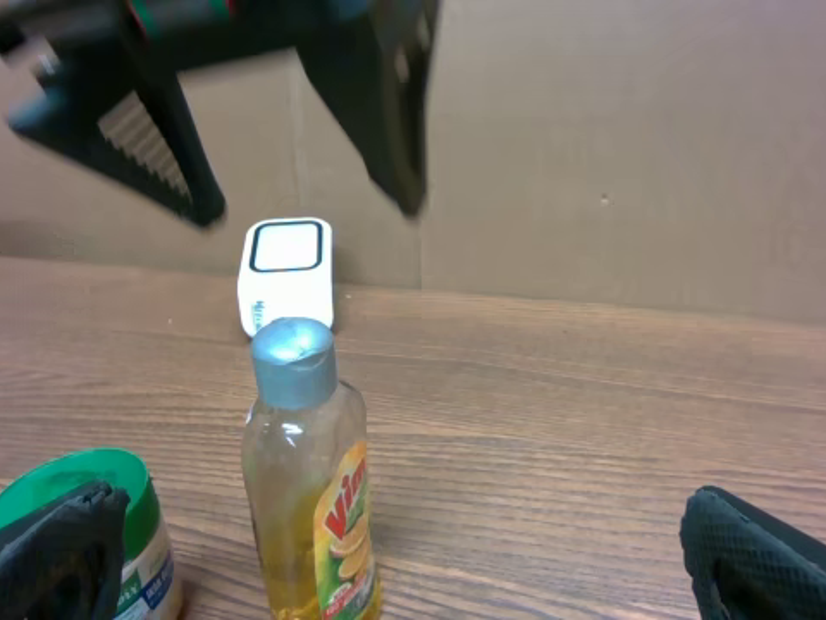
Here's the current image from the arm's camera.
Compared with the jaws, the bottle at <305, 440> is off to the left.
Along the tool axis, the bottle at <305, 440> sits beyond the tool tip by 9.9 cm.
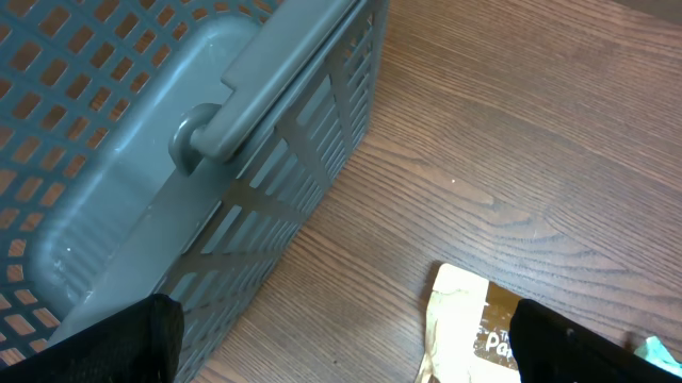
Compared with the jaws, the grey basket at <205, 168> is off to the left.
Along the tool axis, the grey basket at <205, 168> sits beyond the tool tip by 4.0 cm.
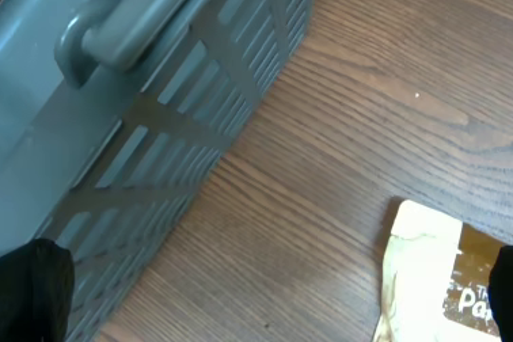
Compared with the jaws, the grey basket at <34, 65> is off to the left.
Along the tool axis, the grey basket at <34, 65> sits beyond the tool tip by 28.7 cm.
